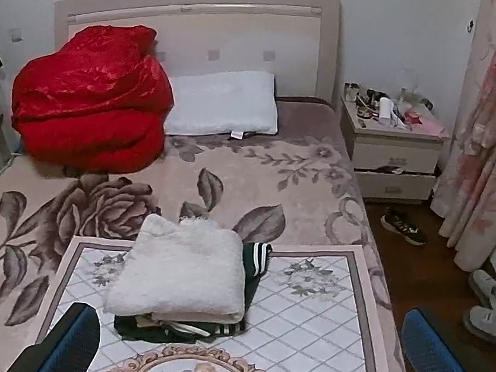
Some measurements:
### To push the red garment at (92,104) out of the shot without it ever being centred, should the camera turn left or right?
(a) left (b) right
(b) right

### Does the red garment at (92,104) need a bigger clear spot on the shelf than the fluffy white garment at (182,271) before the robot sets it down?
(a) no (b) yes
(b) yes

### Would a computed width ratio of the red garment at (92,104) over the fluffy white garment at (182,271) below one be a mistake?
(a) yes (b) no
(a) yes

